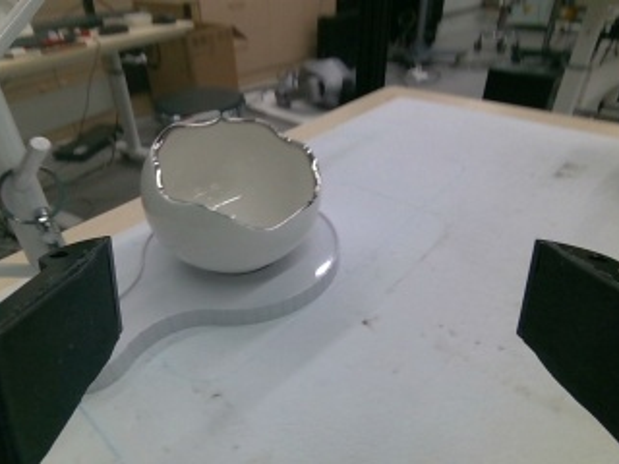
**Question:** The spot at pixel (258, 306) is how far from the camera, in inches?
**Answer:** 11.8 inches

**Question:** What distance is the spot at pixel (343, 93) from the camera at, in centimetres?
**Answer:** 244.1 centimetres

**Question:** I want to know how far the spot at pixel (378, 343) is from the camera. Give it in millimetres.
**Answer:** 290 millimetres

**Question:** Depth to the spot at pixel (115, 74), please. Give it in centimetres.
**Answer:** 177.9 centimetres

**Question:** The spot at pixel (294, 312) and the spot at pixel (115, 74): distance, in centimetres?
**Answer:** 185.3 centimetres

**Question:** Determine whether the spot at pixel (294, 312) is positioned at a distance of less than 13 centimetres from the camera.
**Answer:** no

